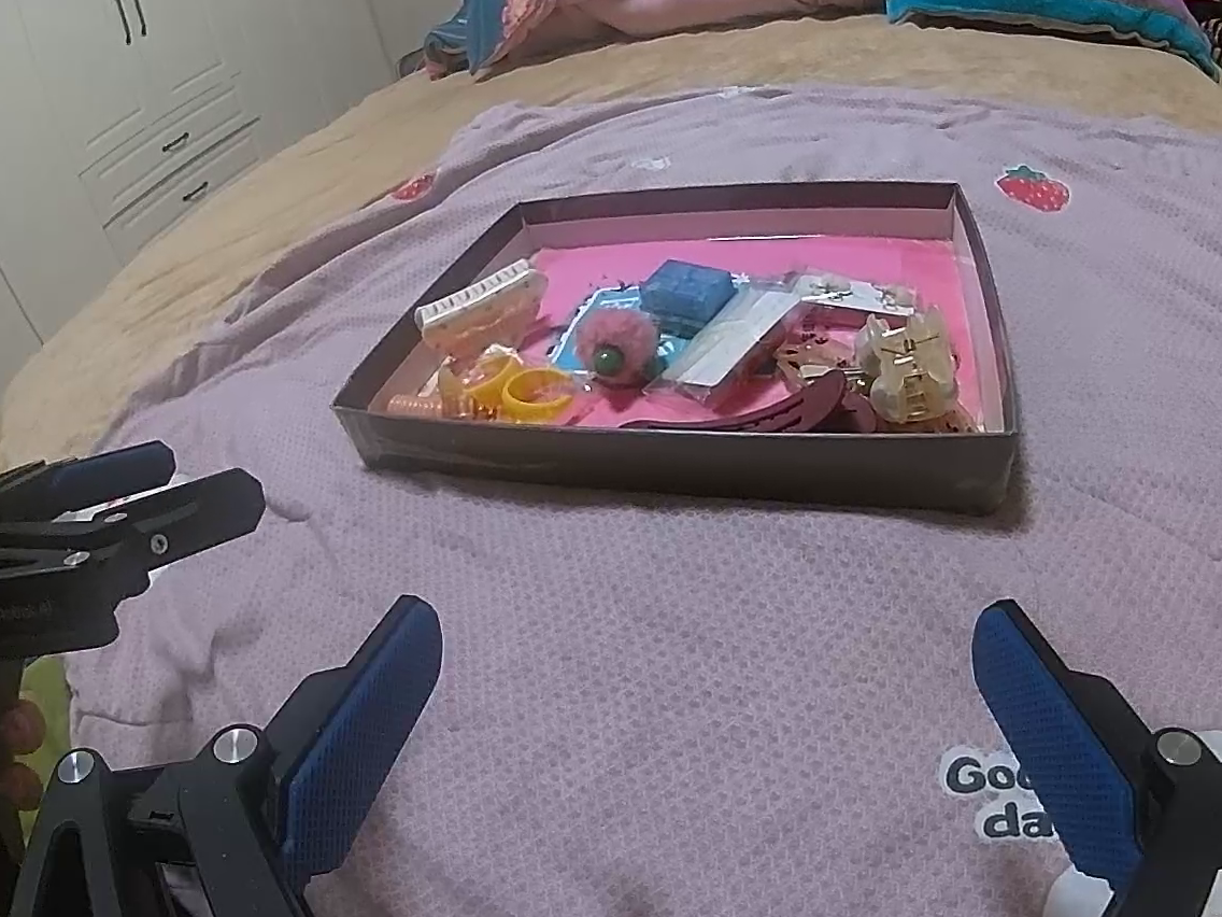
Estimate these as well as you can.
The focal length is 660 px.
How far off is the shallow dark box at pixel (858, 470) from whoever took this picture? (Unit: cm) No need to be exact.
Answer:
23 cm.
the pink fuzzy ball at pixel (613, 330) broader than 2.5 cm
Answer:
Yes.
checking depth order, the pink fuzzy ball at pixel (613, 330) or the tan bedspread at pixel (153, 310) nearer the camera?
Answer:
The pink fuzzy ball.
